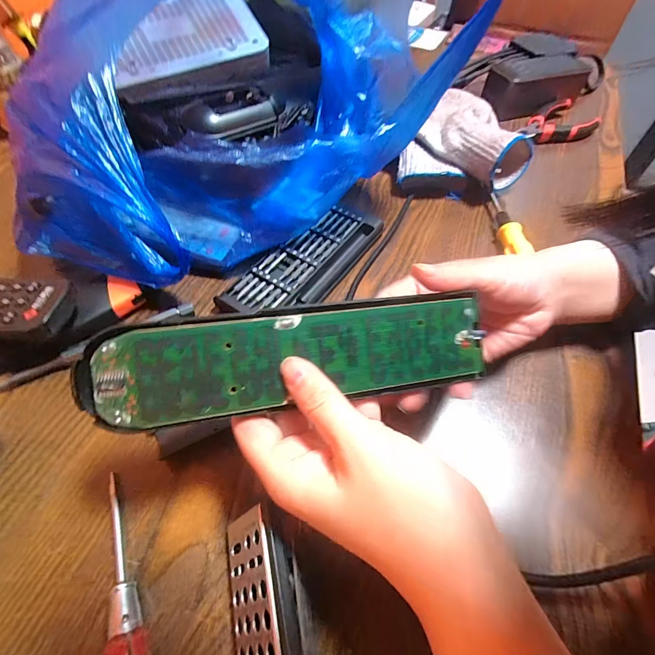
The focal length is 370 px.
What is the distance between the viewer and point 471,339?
20.1 cm

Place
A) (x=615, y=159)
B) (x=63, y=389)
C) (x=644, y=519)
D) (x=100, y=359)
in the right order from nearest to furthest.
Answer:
(x=100, y=359) → (x=644, y=519) → (x=63, y=389) → (x=615, y=159)

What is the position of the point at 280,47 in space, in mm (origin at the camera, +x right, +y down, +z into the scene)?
(-49, -297, 394)

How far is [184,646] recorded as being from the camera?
0.569ft

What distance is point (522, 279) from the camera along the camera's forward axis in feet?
0.69

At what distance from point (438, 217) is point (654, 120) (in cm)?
148.9

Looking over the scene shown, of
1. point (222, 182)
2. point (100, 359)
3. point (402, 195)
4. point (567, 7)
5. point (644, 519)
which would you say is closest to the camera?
point (100, 359)

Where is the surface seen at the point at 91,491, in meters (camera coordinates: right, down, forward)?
(-0.134, 0.093, 0.211)

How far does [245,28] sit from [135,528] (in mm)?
473

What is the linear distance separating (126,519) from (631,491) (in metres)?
0.29

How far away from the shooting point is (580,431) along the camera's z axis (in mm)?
245

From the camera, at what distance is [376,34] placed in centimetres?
30.5

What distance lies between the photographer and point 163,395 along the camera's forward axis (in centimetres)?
15.8

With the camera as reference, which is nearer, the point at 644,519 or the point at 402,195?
the point at 644,519

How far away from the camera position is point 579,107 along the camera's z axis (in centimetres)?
53.7

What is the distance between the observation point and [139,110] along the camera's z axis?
331mm

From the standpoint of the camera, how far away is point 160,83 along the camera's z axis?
0.35 metres

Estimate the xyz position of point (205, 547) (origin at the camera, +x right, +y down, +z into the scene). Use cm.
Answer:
(-6.5, 11.8, 19.8)

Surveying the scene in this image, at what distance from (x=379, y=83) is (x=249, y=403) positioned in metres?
0.28

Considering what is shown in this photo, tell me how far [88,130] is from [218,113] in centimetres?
11.1

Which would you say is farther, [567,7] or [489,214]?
[567,7]

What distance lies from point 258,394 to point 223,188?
0.19m

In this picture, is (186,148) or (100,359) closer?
(100,359)
